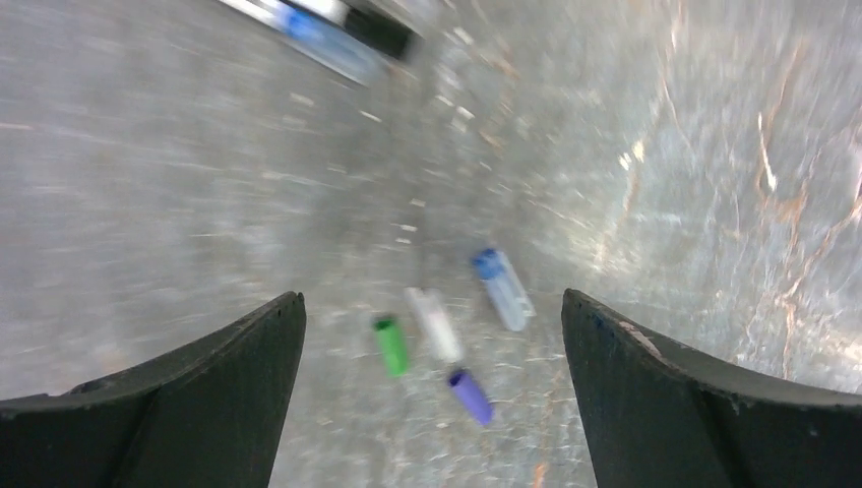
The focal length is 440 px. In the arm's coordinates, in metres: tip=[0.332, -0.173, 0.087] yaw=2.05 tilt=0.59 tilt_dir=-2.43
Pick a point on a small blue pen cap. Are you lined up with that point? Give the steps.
Small blue pen cap: pixel (486, 261)
Going straight down, the gripper lands at: (455, 238)
Offset right in the image ~ 0.016 m
Offset up in the image ~ -0.010 m
Image right, in the arm's axes = (cos(yaw), sin(yaw)) = (cos(2.05), sin(2.05)) = (-0.461, 0.887)
Image up, in the arm's axes = (-sin(yaw), cos(yaw)) = (-0.887, -0.461)
Move = offset right * image right + offset up * image up = 0.016 * (-0.461, 0.887) + (-0.010) * (-0.887, -0.461) = (0.001, 0.019) m
Target = tip + move = (0.332, -0.173) + (0.001, 0.019) = (0.333, -0.154) m
Length of the move = sqrt(0.001**2 + 0.019**2) = 0.019 m
Lined up (within 0.02 m)? 0.019 < 0.02, so yes
